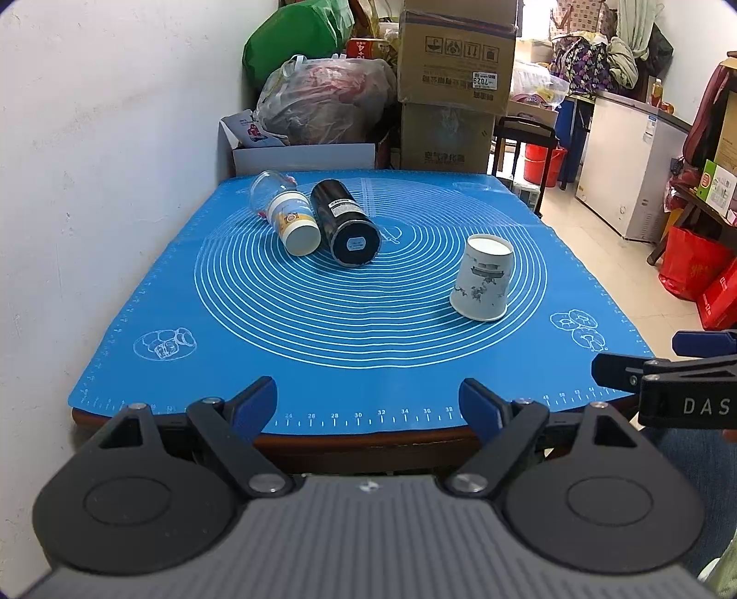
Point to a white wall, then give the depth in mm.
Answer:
(92,184), 321 mm

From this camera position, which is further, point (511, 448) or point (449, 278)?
point (449, 278)

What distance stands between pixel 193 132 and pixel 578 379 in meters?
0.792

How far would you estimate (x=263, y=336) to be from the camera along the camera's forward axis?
35.3 cm

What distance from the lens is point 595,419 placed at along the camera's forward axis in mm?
76

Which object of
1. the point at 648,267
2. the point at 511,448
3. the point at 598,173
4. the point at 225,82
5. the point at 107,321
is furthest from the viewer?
the point at 598,173

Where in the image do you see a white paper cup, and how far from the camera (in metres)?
(482,278), 0.351 metres

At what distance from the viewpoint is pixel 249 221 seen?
57.4 cm

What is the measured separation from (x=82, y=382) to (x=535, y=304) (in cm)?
55.5

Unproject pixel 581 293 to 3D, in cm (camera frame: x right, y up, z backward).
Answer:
(30.0, 1.0, -42.5)

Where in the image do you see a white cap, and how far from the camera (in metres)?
(286, 212), 0.468 metres

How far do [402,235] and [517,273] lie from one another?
18.7cm

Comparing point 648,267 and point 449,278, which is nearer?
point 449,278

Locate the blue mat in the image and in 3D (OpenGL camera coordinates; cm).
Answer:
(323, 350), at (-4.8, -5.1, -33.9)

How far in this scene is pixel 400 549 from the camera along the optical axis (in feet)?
0.142

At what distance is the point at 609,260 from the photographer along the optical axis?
4.840 feet

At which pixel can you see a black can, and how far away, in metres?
[346,224], 0.422 metres

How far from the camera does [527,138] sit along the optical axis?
838mm

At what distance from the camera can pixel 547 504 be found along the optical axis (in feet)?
0.158

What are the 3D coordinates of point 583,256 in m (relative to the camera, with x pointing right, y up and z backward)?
(1.072, 0.220, -1.485)

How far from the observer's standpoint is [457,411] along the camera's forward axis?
283 mm

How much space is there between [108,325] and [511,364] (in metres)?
0.505
